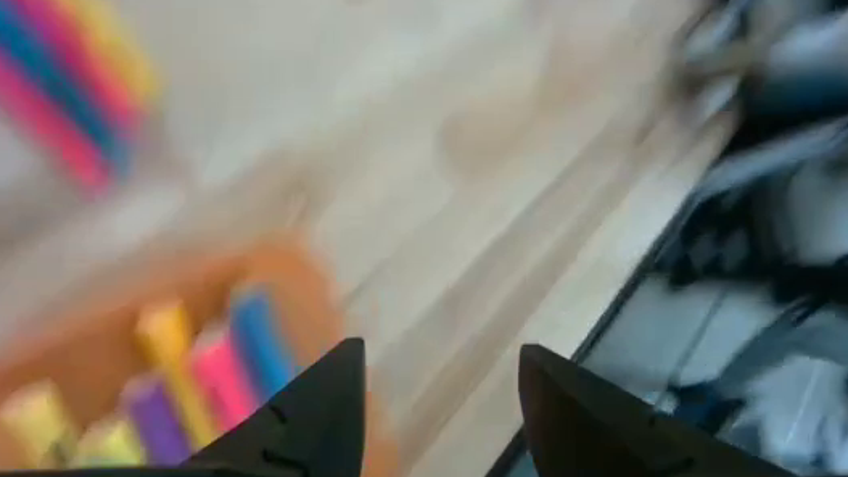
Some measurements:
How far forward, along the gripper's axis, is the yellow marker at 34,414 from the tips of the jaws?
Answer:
Approximately 6.2 centimeters.
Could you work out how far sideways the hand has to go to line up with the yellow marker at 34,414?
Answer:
About 14.4 centimeters left.
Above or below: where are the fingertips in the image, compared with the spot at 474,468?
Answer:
The fingertips appear above the spot at 474,468 in the image.
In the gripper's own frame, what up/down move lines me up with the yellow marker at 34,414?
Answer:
You'd move 5.7 centimeters down.
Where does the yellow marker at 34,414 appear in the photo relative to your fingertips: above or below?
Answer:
The yellow marker at 34,414 appears below the fingertips in the photo.
